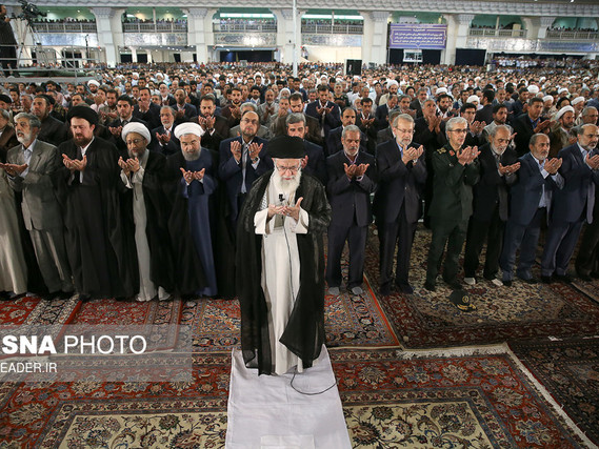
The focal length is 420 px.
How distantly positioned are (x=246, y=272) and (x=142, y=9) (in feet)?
127

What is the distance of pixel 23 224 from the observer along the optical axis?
413 cm

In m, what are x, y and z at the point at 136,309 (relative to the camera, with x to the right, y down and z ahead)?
(-1.63, 0.85, 4.14)

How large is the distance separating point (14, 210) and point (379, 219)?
3.70 meters

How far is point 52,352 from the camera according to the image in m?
3.52

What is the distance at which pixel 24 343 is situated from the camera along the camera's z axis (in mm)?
3613

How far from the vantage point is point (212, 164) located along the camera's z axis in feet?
13.3

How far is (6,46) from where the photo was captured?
38.3 feet

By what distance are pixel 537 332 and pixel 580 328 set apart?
46cm

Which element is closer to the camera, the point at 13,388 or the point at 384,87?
the point at 13,388

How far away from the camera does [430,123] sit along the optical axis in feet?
17.7

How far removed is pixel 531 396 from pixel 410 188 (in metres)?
2.06

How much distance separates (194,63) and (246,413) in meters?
29.7

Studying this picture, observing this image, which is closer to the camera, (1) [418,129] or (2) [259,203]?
(2) [259,203]

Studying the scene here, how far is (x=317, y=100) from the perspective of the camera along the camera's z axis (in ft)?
26.6

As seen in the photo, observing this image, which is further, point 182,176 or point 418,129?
point 418,129

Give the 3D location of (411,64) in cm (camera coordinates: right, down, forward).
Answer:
(902, -1296, 3382)

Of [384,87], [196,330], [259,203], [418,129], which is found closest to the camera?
[259,203]

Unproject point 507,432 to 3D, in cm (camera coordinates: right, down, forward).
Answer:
(141, 141, 284)

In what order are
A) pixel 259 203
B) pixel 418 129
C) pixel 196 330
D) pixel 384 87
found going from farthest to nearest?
1. pixel 384 87
2. pixel 418 129
3. pixel 196 330
4. pixel 259 203

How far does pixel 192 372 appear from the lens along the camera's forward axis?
3342mm

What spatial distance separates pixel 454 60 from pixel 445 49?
104cm

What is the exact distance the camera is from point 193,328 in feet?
12.8
